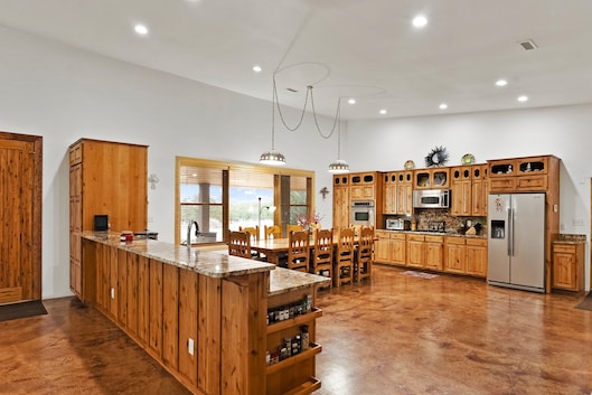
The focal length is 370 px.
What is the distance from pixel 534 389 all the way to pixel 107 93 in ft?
21.2

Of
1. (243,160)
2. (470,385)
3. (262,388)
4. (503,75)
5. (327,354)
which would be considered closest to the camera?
(262,388)

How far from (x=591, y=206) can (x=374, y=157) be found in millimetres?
4441

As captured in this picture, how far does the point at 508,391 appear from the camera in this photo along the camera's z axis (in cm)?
285

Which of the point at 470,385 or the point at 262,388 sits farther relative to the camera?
the point at 470,385

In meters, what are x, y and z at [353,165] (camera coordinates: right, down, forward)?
(1.48, -0.83, 9.68)

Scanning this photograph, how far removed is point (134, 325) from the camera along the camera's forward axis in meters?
3.70

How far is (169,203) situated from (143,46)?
8.45 ft

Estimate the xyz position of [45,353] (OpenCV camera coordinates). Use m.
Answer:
(-2.37, 1.47, 3.46)

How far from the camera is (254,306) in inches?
87.5

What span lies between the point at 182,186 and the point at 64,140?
77.9 inches

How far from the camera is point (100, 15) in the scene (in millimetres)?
4390

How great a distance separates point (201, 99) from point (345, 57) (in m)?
2.98

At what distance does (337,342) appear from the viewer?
3.80 meters

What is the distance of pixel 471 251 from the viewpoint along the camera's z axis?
7349 millimetres

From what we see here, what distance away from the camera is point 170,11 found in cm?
414

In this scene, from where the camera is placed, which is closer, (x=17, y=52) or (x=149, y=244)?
(x=149, y=244)

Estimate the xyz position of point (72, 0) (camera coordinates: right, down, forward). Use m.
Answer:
(-2.43, -2.13, 4.11)

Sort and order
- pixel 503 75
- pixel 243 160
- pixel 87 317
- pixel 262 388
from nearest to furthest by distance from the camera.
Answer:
pixel 262 388 < pixel 87 317 < pixel 503 75 < pixel 243 160

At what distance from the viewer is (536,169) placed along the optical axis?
21.7 feet

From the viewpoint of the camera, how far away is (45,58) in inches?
209

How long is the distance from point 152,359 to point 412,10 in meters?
4.24
